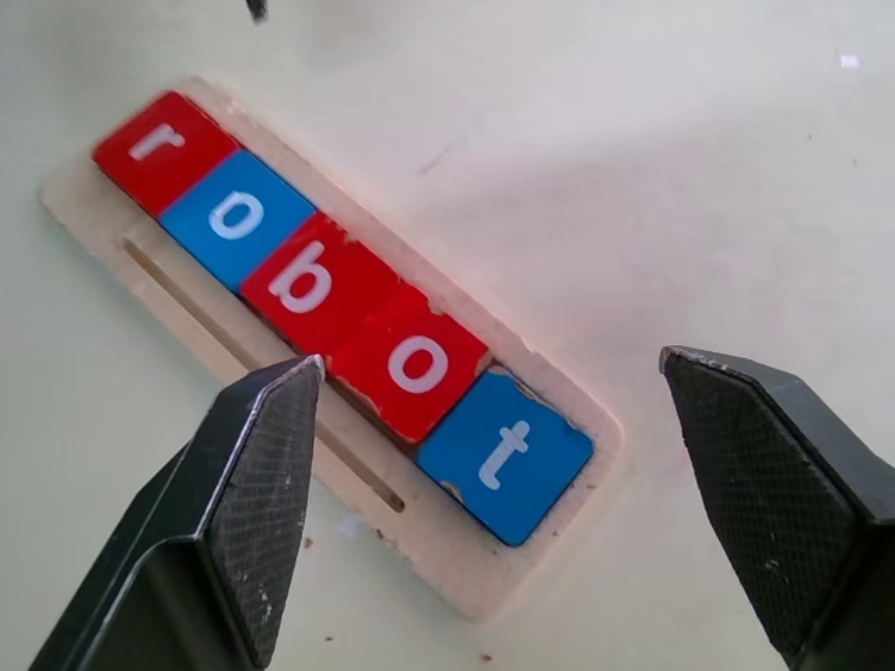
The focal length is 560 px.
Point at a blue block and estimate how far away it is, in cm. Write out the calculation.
Position in the image: (505, 453)
Opposite edges: (450, 413), (557, 498)
Apparent size = sqrt((557 - 450)^2 + (498 - 413)^2) = 137 px
Real size: about 3.2 cm
Depth = focal length * real size / apparent size = 560 * 3.2 / 137 = 13.1 cm
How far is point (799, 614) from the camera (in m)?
0.066
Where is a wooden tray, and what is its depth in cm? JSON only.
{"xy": [442, 544], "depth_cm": 13.3}
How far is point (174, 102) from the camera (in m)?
0.165
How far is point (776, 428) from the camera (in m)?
0.069
